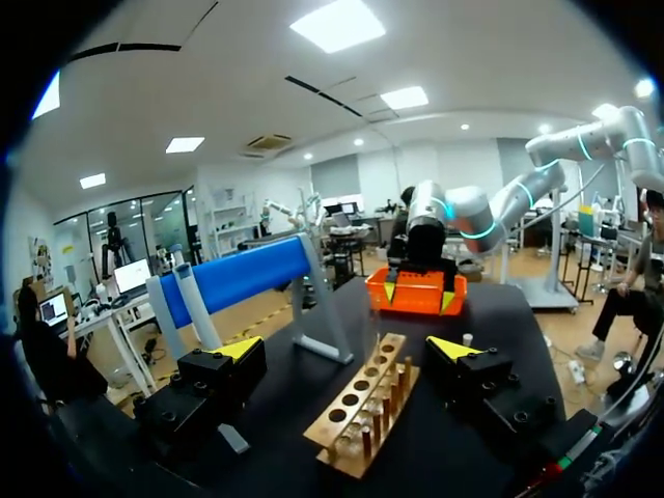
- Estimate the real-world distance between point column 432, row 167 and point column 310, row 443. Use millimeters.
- 5436mm.
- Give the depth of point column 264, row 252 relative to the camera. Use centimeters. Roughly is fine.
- 34cm.
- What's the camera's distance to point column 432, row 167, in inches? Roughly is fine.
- 181in.
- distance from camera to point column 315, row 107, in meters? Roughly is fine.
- 2.64m.
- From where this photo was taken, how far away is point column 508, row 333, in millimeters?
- 401mm.
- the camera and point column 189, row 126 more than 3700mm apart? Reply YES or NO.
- NO.
